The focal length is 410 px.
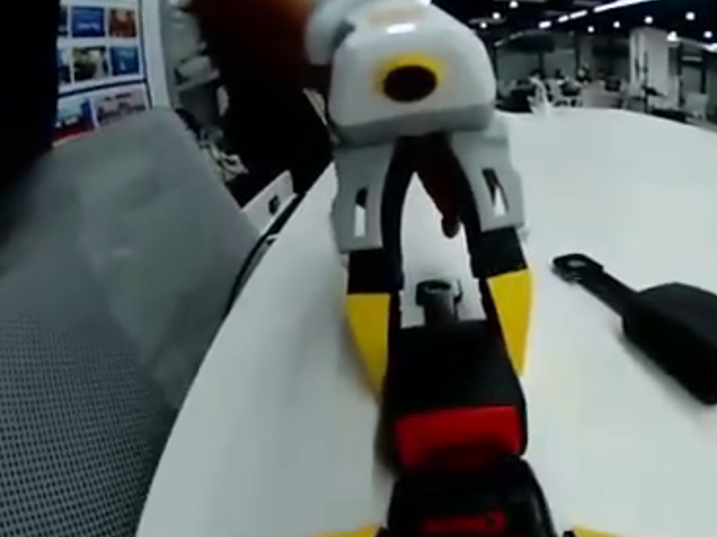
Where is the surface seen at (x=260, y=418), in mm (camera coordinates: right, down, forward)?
(-50, 69, 186)

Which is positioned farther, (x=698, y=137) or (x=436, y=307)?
(x=698, y=137)

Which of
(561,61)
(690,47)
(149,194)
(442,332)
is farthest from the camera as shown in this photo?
(561,61)

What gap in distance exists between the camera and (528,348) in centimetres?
18.7

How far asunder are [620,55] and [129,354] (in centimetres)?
645.6

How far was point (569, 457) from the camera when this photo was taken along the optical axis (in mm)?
124

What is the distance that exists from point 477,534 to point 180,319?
10.05 inches

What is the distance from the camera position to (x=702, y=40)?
136.52 inches

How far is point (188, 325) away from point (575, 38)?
6.49 m

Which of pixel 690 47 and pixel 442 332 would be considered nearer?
pixel 442 332

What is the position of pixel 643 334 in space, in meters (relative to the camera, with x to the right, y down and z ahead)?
(0.135, 0.027, 0.162)

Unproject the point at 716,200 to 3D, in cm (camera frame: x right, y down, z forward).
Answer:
(40.6, -10.9, 35.0)

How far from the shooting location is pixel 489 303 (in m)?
0.18

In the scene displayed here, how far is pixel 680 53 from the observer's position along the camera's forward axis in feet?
12.29

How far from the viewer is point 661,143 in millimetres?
678

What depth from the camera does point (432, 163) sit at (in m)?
0.23

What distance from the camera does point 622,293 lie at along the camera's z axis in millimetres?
200

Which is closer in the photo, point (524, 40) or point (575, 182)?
point (575, 182)

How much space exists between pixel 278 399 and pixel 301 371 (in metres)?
0.02

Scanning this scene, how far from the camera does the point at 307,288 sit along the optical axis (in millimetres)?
301

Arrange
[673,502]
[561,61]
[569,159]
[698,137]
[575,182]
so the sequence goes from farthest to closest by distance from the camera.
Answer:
[561,61] > [698,137] > [569,159] > [575,182] > [673,502]

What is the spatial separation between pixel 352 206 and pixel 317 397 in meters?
0.10

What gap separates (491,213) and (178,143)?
1.000 ft
